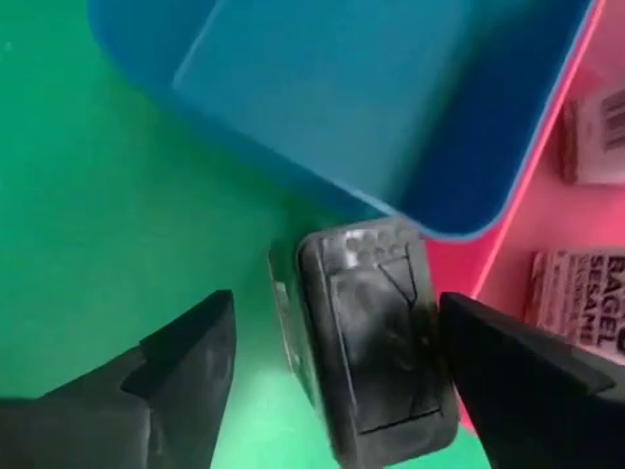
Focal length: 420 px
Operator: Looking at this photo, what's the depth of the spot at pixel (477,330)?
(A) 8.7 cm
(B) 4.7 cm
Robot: (A) 8.7 cm
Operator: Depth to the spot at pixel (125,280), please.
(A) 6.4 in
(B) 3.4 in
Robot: (A) 6.4 in
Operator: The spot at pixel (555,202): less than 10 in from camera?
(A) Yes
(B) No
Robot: (A) Yes
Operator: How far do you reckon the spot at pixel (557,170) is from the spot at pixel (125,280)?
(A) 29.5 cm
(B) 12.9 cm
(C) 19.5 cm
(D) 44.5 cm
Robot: (C) 19.5 cm
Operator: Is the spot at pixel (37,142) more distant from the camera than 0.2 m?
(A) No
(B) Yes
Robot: (A) No
